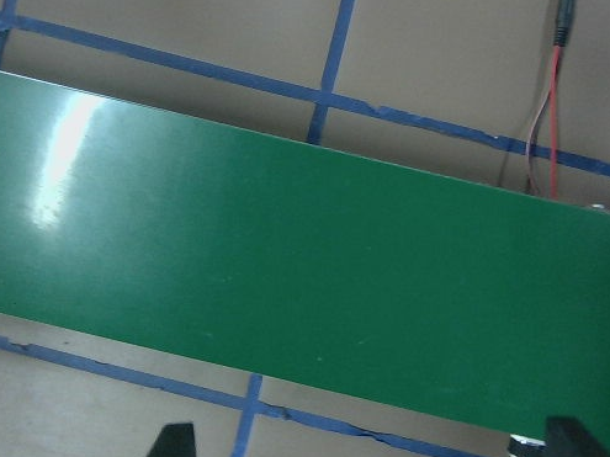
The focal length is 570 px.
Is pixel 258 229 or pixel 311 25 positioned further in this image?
pixel 311 25

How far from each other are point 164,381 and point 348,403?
0.141 metres

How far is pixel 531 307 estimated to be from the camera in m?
0.352

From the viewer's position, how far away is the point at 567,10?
1.331 ft

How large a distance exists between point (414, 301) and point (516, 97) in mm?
177

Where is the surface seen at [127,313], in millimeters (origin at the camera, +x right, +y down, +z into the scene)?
(-111, 53, 364)

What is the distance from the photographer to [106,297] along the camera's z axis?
14.33 inches

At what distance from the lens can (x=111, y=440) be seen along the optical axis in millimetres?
446

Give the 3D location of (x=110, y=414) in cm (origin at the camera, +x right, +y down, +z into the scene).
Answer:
(-14.9, 14.2, 44.4)

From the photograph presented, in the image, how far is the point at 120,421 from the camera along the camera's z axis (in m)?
0.444

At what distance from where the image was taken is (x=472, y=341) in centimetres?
35.5

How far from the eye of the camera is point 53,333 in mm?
443

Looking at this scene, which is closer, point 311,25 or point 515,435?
point 515,435

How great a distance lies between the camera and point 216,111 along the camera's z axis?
42.7 centimetres

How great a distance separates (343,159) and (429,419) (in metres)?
0.216

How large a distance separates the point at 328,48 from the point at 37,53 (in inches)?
8.51

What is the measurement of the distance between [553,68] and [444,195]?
14.6cm

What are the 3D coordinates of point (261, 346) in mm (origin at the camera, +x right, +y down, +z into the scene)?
(-27, 74, 360)

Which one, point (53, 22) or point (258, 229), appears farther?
point (53, 22)

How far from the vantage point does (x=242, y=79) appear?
425 mm

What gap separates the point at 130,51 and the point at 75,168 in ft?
0.378
